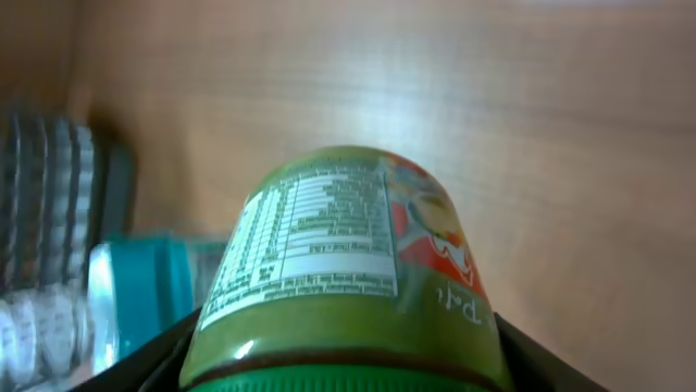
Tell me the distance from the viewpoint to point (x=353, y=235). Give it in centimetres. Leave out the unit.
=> 6.8
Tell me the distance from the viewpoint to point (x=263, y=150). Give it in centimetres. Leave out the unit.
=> 30.1
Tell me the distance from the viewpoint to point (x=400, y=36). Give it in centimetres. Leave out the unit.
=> 22.2
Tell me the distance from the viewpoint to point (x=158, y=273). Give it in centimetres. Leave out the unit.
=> 18.7
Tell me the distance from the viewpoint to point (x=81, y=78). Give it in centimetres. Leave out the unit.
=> 60.5
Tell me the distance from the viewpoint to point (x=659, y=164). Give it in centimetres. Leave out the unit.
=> 14.5
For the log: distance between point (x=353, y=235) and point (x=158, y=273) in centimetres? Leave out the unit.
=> 16.0
